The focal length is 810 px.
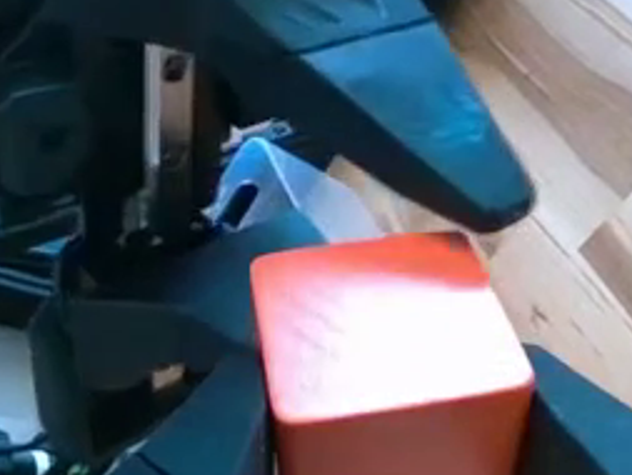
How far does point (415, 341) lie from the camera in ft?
0.31

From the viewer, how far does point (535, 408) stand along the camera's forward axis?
88 mm

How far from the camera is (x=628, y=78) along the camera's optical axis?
421 millimetres

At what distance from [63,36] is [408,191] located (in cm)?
7.6

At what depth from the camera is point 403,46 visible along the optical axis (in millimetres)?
122

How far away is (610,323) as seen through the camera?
389 millimetres

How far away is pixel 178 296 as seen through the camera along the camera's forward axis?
0.531 ft

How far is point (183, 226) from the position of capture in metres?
0.18

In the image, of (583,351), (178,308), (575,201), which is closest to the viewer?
(178,308)

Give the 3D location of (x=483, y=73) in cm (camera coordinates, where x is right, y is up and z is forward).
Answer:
(10.5, 10.3, 51.1)

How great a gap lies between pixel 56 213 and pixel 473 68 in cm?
39.6

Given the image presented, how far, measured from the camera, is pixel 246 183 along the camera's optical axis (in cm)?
57.8

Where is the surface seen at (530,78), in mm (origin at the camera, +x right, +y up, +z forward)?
(126, 93, 476)

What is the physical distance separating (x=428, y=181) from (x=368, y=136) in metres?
0.01

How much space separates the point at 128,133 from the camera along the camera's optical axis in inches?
6.42

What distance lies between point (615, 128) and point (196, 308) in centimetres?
32.3

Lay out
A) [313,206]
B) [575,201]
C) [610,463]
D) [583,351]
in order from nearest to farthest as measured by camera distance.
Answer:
[610,463] < [583,351] < [575,201] < [313,206]

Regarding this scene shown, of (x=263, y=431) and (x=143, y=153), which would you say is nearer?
(x=263, y=431)

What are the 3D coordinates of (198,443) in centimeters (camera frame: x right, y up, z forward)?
(-1.1, -2.0, 7.7)

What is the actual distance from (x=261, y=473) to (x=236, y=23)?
0.220ft

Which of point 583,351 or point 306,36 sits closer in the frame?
point 306,36

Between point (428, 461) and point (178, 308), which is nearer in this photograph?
point (428, 461)
